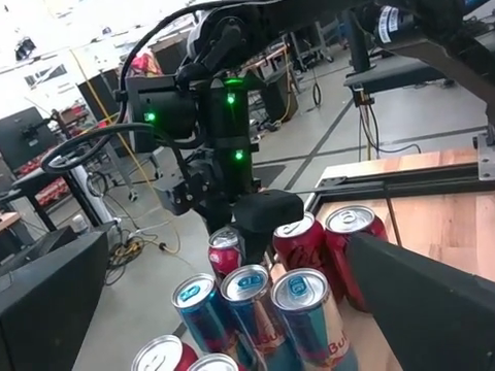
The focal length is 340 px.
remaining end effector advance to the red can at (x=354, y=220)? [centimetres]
24.0 centimetres
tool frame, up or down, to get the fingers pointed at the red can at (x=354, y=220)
down
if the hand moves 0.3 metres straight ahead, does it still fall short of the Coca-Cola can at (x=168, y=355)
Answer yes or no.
no
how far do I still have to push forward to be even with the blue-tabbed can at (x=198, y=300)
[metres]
0.190 metres
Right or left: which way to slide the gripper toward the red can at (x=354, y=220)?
right
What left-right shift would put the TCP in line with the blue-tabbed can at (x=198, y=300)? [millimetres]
left by 12 millimetres
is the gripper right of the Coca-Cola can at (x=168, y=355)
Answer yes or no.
yes
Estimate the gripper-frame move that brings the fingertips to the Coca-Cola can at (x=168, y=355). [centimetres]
left by 4.0 centimetres / down by 20.0 centimetres / forward by 14.5 centimetres
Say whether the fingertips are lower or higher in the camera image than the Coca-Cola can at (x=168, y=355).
higher
